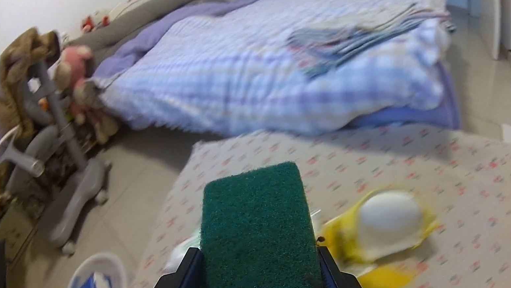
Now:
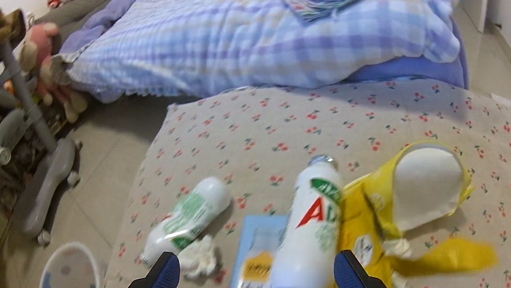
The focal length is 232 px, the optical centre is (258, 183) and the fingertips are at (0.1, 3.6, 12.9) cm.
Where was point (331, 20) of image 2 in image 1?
[329, 76]
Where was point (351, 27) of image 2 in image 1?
[344, 84]
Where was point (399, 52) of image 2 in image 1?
[386, 104]
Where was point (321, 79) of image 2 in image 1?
[322, 128]
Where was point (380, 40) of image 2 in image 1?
[368, 95]
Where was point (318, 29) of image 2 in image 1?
[318, 85]
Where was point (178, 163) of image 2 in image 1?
[199, 195]
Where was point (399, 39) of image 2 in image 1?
[385, 93]
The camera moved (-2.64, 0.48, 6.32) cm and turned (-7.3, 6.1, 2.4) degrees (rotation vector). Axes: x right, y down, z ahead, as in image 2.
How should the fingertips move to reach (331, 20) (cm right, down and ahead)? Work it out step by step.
Match in image 1: (329, 76)
Lens distortion: too large to triangulate
Estimated depth ≈ 22.1 cm
Right of the camera ≈ 9.0 cm
Down from the camera ≈ -19.9 cm
Offset = (right, down, depth) − fingertips = (9.0, -19.9, 22.1) − (0.1, 3.6, 12.9) = (8.9, -23.5, 9.2) cm
Is that point where the fingertips would close? no
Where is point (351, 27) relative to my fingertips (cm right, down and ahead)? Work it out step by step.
Match in image 1: (344, 84)
Lens distortion: too large to triangulate
Estimated depth ≈ 21.0 cm
Right of the camera ≈ 10.9 cm
Down from the camera ≈ -18.2 cm
Offset = (right, down, depth) − fingertips = (10.9, -18.2, 21.0) − (0.1, 3.6, 12.9) = (10.8, -21.8, 8.1) cm
Is that point where the fingertips would close? no
